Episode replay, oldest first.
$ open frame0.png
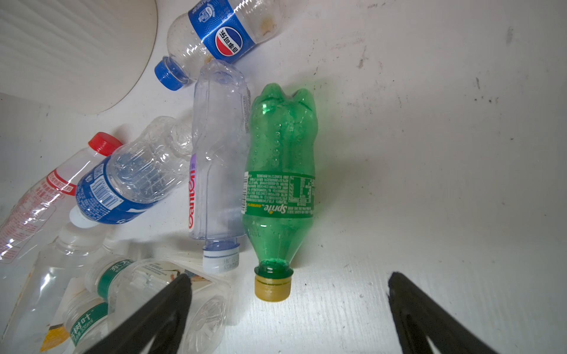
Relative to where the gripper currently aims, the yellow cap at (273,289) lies 1.2cm to the left and 5.6cm down.
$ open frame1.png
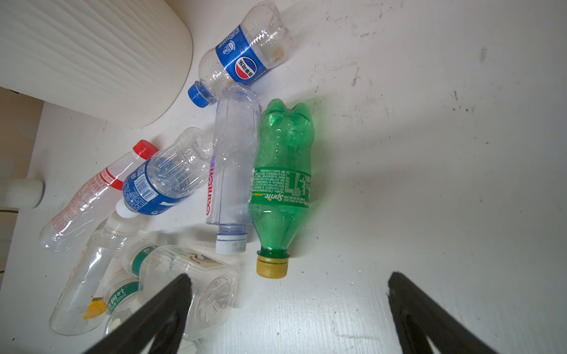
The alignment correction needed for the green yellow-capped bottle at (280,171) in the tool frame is 0.6cm to the left and 0.8cm up.
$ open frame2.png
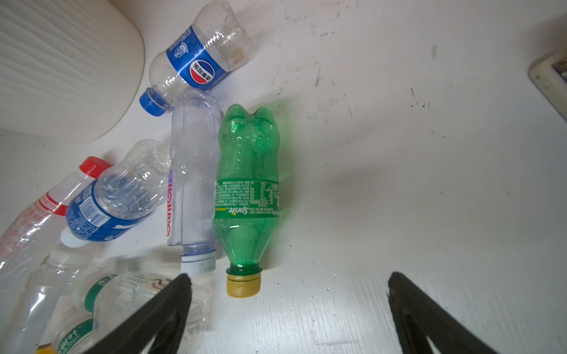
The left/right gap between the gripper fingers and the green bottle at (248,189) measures 3.3cm to the left.
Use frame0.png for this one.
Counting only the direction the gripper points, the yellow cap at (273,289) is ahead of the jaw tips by 3.6cm.
